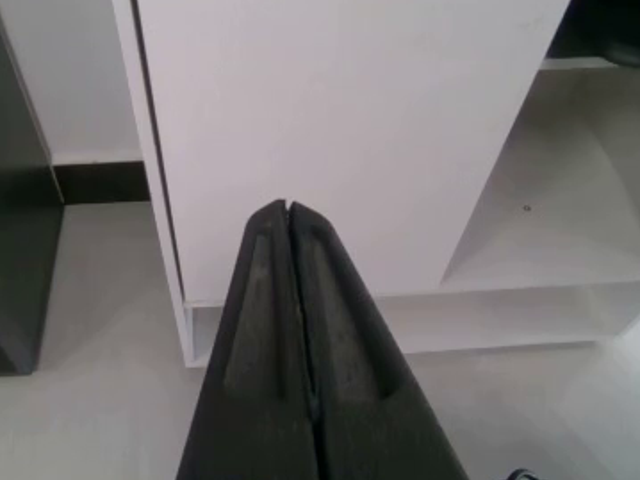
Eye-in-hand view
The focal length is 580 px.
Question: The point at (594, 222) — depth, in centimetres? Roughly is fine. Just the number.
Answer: 65

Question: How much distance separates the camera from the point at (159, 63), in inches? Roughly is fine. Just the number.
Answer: 14

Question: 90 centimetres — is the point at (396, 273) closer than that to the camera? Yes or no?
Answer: Yes

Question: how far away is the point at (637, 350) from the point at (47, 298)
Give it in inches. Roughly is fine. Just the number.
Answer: 28

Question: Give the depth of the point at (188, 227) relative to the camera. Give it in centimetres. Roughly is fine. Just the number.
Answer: 47

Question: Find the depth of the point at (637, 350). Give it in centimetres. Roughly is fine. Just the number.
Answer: 74

